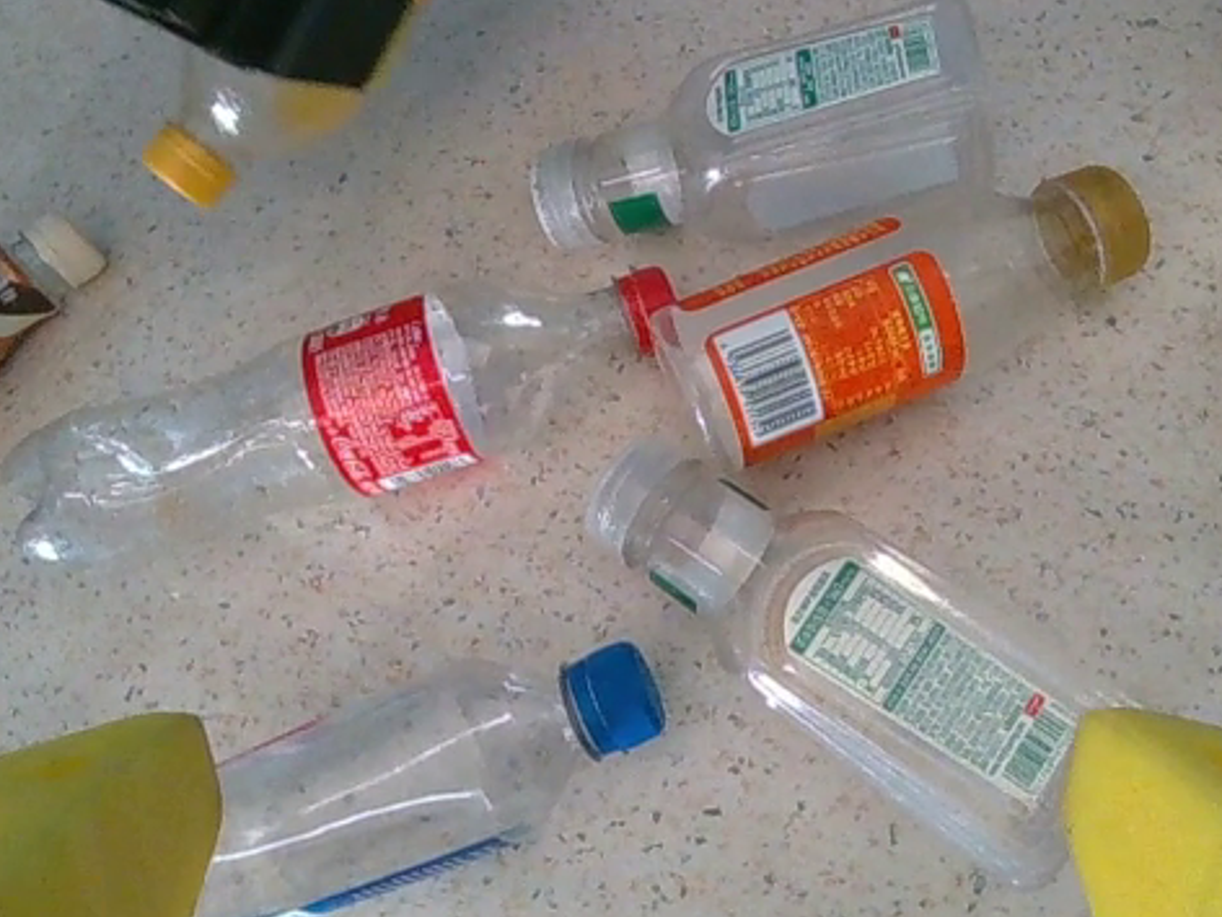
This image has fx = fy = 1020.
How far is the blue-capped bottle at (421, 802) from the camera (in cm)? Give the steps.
True size ≈ 5.3 cm
Endpoints: (380, 695), (447, 867)
Size in pixels = sqrt((447 - 380)^2 + (867 - 695)^2) = 185 px
Distance from the camera = focal length * true size / size in pixels = 1020 * 5.3 / 185 = 29.2 cm
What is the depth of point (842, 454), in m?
0.35
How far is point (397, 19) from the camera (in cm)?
32.2
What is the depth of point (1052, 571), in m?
0.32
